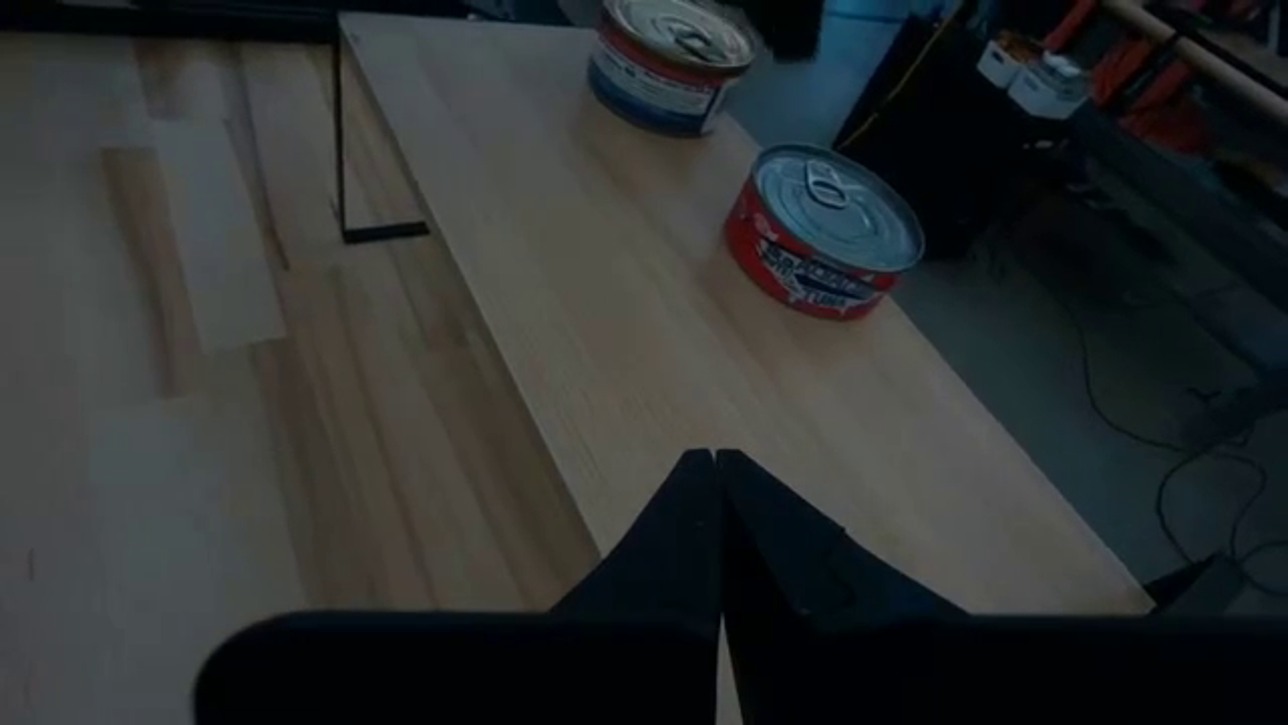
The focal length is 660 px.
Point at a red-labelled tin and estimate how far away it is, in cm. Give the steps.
Position in the image: (826, 240)
Edges: (739, 193), (900, 273)
Span in the image = √((900 − 739)² + (273 − 193)²) = 180 px
Physical span ≈ 7.8 cm
Depth = focal length × physical span / span in the image = 660 × 7.8 / 180 = 28.6 cm
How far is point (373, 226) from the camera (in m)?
0.44
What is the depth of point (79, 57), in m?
0.45
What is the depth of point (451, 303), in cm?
41.9
